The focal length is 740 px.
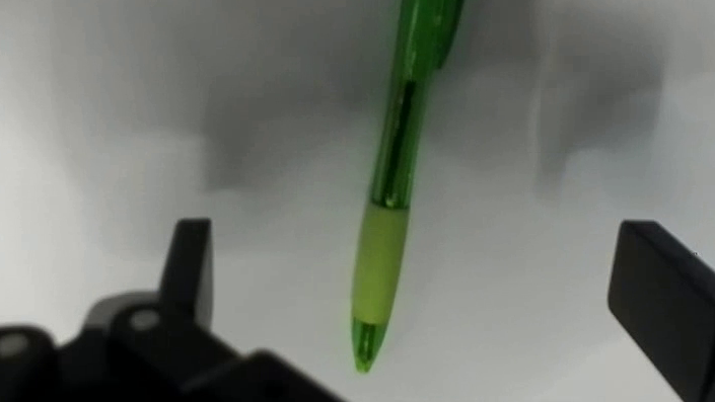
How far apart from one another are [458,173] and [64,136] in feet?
0.330

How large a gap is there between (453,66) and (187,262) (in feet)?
0.296

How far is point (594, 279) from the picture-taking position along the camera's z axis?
0.736ft

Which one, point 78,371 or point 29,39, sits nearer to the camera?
point 78,371

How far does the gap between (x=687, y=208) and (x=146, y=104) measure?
6.06 inches

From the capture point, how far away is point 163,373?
0.329ft

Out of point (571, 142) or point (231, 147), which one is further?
point (571, 142)

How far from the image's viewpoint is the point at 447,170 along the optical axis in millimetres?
199

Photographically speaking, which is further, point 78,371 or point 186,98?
point 186,98

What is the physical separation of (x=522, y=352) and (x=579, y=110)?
0.073m

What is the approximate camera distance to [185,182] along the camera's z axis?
17.9 centimetres

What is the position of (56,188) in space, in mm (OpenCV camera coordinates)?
(-72, -3, 170)

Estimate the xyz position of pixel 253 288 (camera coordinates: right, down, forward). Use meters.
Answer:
(-0.027, 0.023, 0.194)

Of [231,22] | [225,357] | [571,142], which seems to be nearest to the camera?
[225,357]

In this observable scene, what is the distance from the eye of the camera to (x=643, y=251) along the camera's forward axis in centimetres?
15.6

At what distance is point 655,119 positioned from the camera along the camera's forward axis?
0.690 ft

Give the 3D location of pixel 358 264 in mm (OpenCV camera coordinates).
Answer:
(0, 16, 196)

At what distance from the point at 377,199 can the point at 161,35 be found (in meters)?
0.067

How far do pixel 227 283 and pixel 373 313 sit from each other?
3.9 cm

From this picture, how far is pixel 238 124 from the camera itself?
178 millimetres

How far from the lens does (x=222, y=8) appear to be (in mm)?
166

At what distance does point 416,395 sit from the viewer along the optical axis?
0.220 meters

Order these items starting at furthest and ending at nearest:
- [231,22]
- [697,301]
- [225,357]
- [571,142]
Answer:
[571,142]
[231,22]
[697,301]
[225,357]
